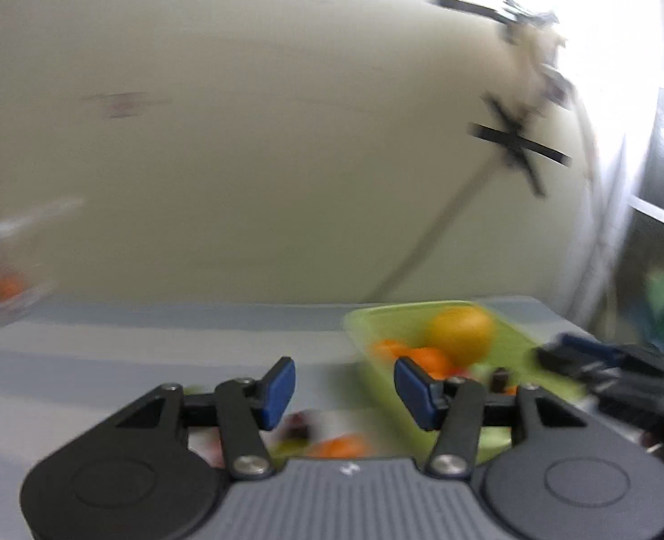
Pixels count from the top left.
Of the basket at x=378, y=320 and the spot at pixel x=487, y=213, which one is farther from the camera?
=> the spot at pixel x=487, y=213
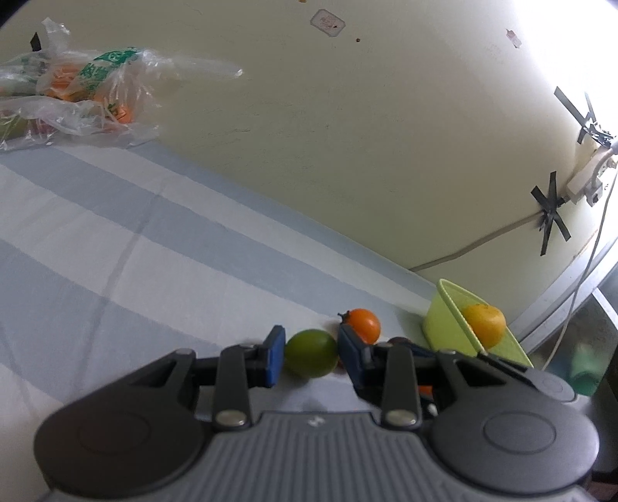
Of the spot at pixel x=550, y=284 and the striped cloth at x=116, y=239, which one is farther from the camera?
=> the spot at pixel x=550, y=284
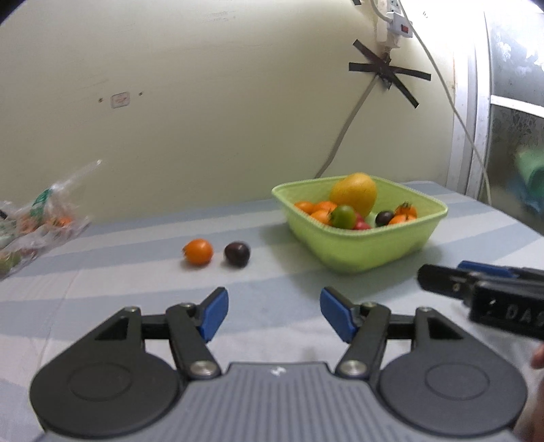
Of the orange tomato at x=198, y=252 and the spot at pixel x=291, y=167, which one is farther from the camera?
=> the spot at pixel x=291, y=167
